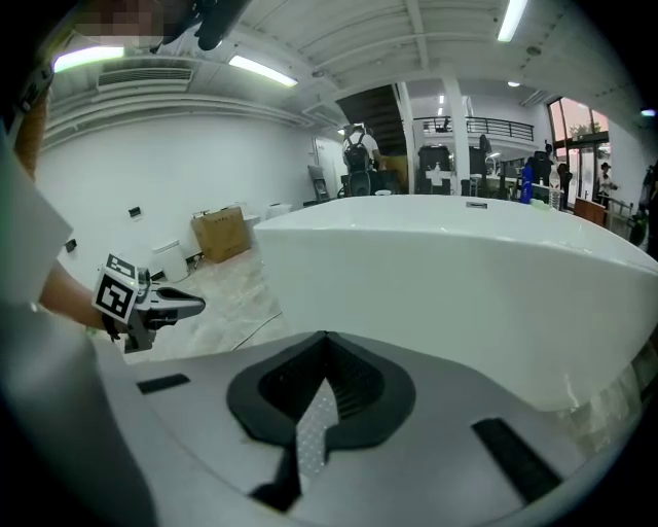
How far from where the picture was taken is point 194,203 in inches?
72.71

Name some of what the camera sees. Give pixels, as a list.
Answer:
- mat (315,426)

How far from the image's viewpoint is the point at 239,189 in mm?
2320

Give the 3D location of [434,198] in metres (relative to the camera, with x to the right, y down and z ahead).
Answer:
(0.492, -0.279, 0.615)

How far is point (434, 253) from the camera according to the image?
0.676 feet

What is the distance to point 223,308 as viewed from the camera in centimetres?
92.1

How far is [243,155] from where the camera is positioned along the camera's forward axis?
2.210m

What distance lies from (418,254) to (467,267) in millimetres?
77

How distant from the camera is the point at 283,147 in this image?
2.740m

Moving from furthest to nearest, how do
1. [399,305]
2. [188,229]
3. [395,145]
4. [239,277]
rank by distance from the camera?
[395,145]
[188,229]
[239,277]
[399,305]

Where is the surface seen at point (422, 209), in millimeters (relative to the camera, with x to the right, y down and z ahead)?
(442, -231, 654)

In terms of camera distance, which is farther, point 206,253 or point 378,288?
point 206,253

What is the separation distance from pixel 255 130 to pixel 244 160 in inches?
25.50

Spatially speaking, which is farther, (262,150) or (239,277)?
(262,150)

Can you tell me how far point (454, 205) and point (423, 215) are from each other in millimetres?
156

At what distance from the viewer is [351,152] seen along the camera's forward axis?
5.474 ft

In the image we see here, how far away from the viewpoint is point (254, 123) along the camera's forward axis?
7.020 ft

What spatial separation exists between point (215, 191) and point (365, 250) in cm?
277.6
